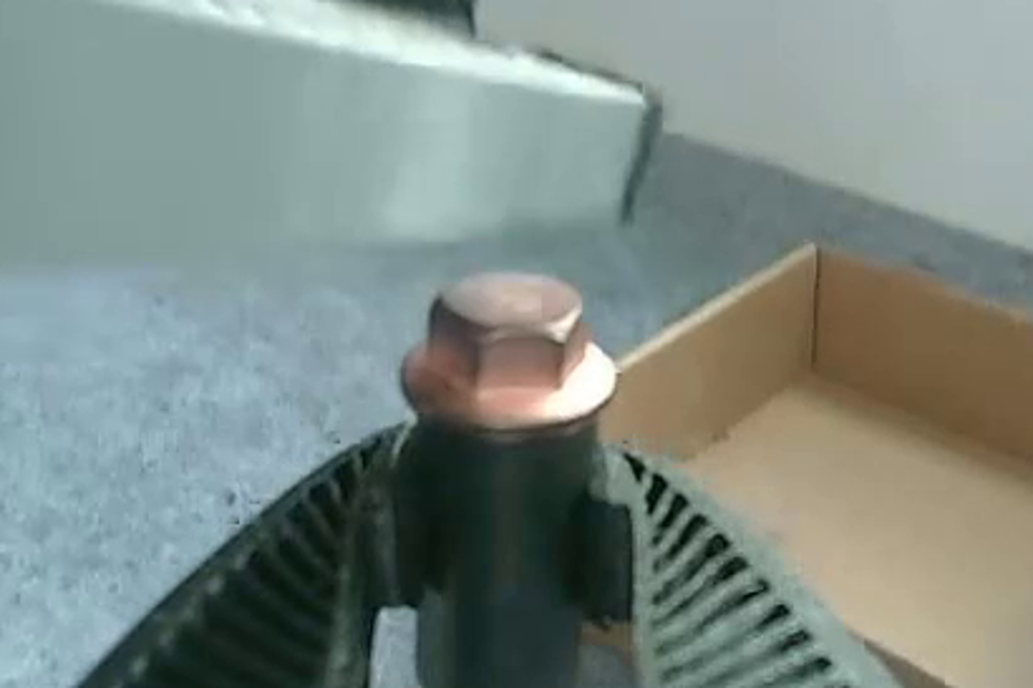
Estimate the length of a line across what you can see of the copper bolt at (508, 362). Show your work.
Real span ≈ 1.6 cm
Edges: (508, 273), (508, 429)
Span in the image = 429 − 273 = 156 px
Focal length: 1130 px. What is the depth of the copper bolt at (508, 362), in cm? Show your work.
Depth = focal length × real span ÷ span in the image = 1130 × 1.6 ÷ 156 = 11.6 cm
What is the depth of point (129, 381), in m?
0.412
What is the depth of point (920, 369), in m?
0.381
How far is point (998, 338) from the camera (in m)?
0.358
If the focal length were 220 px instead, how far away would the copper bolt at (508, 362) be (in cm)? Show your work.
Depth = focal length × real span ÷ span in the image = 220 × 1.6 ÷ 156 = 2.3 cm
